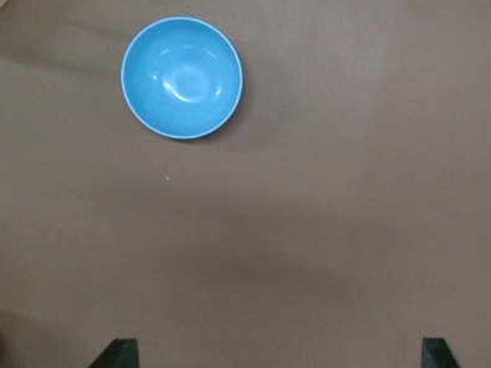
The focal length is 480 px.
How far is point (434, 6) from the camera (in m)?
0.584
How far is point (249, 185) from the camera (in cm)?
59.9
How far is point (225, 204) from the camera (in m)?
0.600
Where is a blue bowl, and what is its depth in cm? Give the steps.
Location: (180, 66)
Opposite edges: (121, 78), (242, 78)
Span in pixels = 242 - 121 = 121 px
Physical span ≈ 13.5 cm
Depth = focal length × physical span / span in pixels = 480 × 13.5 / 121 = 53.6 cm
